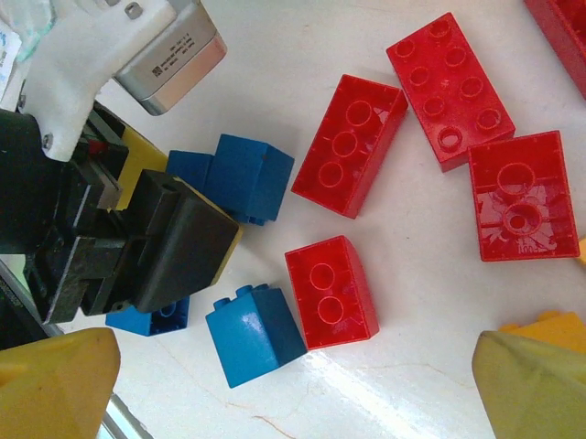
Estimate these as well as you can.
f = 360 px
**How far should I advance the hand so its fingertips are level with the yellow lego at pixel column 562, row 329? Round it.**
Close to 3 cm.

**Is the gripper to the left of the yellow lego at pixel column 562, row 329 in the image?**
Yes

